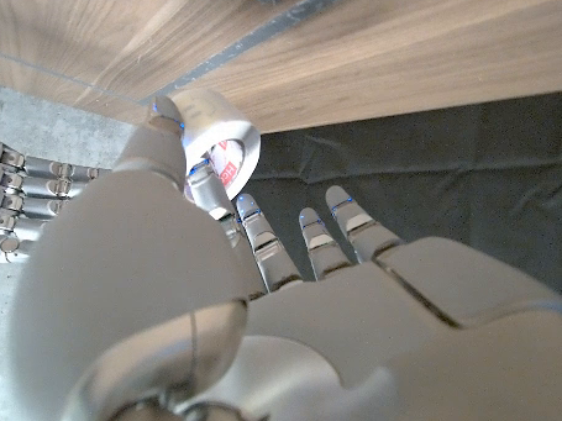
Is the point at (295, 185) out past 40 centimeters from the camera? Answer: Yes.
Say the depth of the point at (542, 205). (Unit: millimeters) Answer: Roughly 342 millimeters from the viewpoint.
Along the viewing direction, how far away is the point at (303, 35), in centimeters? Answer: About 29 centimeters from the camera.
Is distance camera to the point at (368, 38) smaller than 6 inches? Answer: No.
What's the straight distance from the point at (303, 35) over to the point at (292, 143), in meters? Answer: My estimate is 0.35 meters.
